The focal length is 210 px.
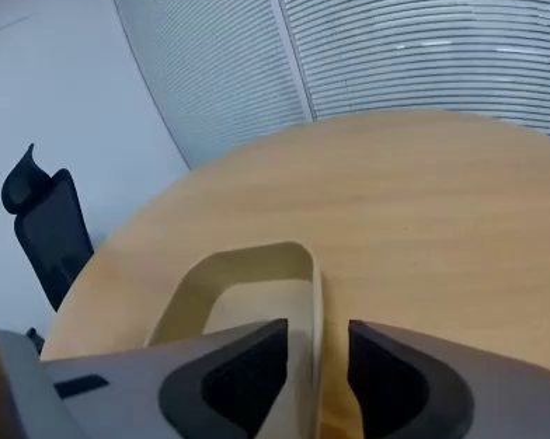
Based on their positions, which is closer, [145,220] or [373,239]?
[373,239]

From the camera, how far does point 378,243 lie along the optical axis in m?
0.177

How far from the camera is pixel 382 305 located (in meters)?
0.132

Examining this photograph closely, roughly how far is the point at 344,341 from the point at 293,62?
86.2cm

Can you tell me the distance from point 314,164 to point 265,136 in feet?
1.313

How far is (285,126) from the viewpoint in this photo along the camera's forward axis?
2.956 feet

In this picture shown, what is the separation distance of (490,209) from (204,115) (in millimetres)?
1305

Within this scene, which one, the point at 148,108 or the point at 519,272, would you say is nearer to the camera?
the point at 519,272

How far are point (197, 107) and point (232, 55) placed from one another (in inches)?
16.06

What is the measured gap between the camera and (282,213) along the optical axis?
280 mm

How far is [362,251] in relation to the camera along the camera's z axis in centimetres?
17.7

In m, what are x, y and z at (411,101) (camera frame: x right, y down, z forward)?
(0.430, -0.397, 0.547)

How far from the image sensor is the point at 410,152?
0.283m

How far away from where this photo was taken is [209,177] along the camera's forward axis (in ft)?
1.839

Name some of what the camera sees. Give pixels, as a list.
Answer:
- container (235, 288)

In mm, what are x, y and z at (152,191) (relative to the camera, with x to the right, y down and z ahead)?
(-871, -194, 1457)

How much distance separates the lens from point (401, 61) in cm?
48.7

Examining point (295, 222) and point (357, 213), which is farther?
point (295, 222)
